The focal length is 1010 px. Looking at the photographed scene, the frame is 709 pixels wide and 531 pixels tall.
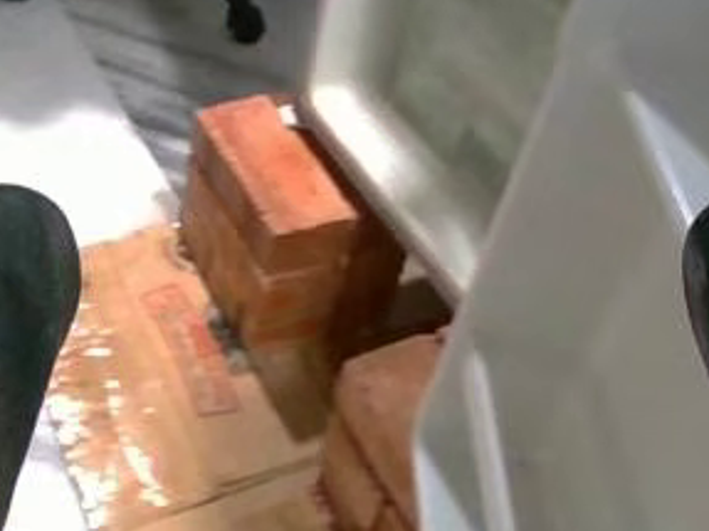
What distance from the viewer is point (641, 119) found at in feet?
1.488

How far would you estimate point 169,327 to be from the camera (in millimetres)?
1079

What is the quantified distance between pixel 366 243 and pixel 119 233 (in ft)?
1.066

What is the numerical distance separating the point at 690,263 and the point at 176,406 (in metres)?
0.945

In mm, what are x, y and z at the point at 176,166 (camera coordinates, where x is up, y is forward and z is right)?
(126, 1254, -226)

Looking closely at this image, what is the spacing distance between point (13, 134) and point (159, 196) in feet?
0.697

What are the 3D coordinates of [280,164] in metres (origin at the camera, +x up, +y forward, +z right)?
(0.103, 1.003, -0.075)

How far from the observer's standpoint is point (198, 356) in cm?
105.7

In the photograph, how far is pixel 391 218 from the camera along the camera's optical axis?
92.5cm

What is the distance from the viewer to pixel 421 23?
95.1 centimetres

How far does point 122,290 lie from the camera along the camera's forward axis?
1102 millimetres

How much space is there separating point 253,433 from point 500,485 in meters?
0.472

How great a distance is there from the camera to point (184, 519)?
0.933 metres

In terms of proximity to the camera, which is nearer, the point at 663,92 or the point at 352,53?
the point at 663,92

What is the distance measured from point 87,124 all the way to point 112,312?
1.049 ft

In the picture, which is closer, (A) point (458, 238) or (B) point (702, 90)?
(B) point (702, 90)

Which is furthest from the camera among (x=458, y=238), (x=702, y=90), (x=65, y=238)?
(x=458, y=238)

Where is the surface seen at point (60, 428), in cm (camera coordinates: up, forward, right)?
(-15.7, 97.4, -28.6)

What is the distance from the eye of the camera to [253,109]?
1.056 meters

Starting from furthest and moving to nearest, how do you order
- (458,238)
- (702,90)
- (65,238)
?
(458,238) > (702,90) > (65,238)

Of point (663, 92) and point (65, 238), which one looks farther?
point (663, 92)

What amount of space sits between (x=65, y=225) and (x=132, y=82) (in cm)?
130.7

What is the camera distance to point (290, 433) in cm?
101.3
